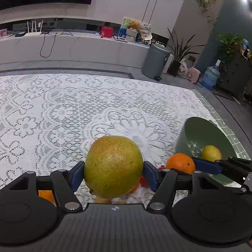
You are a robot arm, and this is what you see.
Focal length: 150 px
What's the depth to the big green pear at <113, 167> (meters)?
~0.118 meters
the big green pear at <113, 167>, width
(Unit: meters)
~0.060 meters
